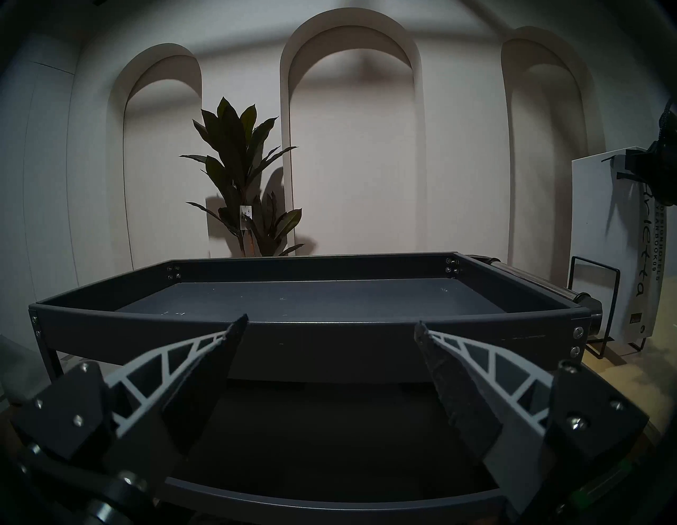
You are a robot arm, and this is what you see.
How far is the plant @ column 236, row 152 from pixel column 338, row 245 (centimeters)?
82.0 centimeters.

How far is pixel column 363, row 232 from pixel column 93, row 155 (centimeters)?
197.2 centimeters.

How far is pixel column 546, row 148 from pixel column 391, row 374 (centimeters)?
202.7 centimeters.

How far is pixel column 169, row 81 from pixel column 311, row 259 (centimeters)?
193.4 centimeters.

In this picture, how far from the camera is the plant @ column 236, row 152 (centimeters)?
115.5 centimeters.

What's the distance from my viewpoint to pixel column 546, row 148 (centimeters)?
145.3 centimeters.

